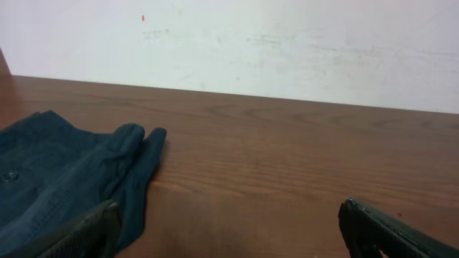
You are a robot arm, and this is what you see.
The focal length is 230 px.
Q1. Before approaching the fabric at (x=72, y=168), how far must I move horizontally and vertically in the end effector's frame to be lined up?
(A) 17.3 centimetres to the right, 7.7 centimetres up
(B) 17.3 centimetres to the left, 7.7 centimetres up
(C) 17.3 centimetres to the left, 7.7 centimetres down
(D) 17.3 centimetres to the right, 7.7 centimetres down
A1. (C) 17.3 centimetres to the left, 7.7 centimetres down

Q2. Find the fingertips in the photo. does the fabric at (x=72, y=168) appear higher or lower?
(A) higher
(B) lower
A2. (A) higher

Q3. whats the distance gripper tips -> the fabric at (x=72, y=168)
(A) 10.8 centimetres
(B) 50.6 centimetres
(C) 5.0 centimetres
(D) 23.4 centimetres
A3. (D) 23.4 centimetres

